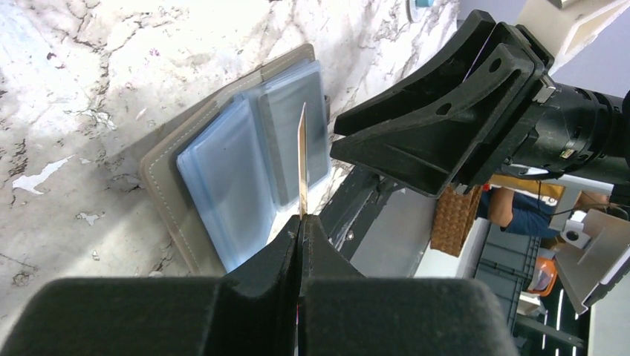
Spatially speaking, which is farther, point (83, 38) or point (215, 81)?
point (215, 81)

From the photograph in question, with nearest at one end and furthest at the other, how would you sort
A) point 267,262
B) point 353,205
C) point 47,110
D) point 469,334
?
point 469,334
point 267,262
point 47,110
point 353,205

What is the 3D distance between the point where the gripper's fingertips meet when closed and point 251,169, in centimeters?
5.9

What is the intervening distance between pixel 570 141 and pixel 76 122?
10.16 inches

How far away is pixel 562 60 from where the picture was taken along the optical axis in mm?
178

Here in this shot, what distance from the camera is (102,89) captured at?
0.421 ft

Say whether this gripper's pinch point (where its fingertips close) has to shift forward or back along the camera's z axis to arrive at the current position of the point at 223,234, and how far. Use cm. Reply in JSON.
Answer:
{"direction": "forward", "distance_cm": 2.4}

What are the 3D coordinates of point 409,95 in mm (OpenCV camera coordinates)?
(64, -61, 225)

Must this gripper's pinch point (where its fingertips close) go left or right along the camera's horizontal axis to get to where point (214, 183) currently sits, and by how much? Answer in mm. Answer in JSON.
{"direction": "left", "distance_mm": 44}

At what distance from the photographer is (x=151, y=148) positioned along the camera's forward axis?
15.3cm

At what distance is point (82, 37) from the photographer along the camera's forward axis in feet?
0.389

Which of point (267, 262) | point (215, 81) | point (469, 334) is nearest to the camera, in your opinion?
point (469, 334)

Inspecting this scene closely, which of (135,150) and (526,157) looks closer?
(135,150)

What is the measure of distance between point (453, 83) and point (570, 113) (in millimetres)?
70

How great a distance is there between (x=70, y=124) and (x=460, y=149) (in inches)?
7.84

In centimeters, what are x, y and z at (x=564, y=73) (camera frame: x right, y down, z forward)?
(45.0, -19.9, 57.9)

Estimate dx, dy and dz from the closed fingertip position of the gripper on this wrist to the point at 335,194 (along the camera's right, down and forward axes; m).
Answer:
(0.025, -0.005, 0.187)

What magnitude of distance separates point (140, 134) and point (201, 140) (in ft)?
0.090

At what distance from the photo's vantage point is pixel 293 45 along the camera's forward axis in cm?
21.9

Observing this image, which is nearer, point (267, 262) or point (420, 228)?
point (267, 262)

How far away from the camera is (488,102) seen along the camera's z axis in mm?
176

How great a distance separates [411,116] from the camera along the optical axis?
0.201 metres

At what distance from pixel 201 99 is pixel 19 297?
11.3 centimetres

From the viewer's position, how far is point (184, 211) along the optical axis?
16.3 cm

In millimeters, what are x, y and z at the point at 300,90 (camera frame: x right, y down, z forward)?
(-12, -60, 212)

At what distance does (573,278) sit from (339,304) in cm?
89.6

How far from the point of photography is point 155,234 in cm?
16.7
